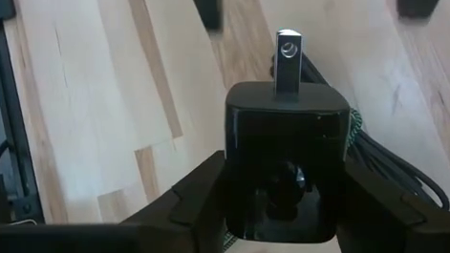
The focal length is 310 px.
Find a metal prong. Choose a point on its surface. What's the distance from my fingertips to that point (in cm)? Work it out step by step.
Where the fingertips would meet: at (277, 162), depth ≈ 10.9 cm
Metal prong: at (289, 59), depth ≈ 8.2 cm
Forward = object depth - fingertip depth = 8.2 - 10.9 = -2.7 cm
Right of the fingertips ≈ 0.0 cm
Down from the fingertips ≈ -3.2 cm
Total distance = sqrt(forward^2 + right^2 + down^2) = sqrt((-2.7)^2 + 0.0^2 + (-3.2)^2) = 4.2 cm
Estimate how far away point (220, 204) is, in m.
0.082
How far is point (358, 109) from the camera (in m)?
0.223
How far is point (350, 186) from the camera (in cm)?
8.2
